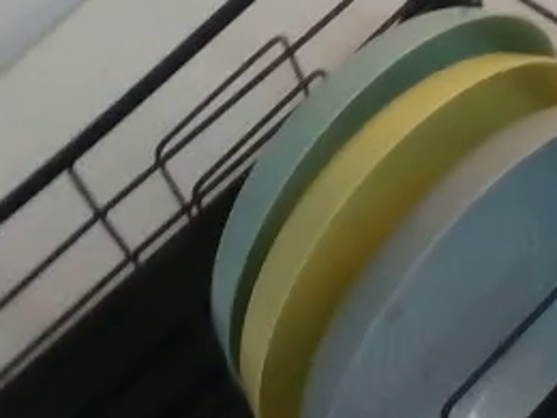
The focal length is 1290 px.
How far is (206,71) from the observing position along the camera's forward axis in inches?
26.94

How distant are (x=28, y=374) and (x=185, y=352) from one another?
0.077 m

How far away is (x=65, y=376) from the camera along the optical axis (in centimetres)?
61.1

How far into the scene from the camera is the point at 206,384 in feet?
1.939

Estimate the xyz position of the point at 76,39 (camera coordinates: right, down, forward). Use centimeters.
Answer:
(-11.1, -9.3, 70.8)

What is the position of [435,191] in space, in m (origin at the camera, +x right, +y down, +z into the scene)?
(0.052, -0.006, 0.428)

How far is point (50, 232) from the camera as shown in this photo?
0.650 m

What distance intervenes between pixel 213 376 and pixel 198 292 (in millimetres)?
43

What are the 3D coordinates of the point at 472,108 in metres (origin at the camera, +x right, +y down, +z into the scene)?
(0.064, -0.033, 0.427)

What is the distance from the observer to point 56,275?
636 millimetres

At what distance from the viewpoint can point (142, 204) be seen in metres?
0.649

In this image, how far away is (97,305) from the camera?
2.040 feet

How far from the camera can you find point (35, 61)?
0.709 meters

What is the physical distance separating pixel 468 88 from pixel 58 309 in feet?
0.915

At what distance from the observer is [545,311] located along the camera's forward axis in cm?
50.3
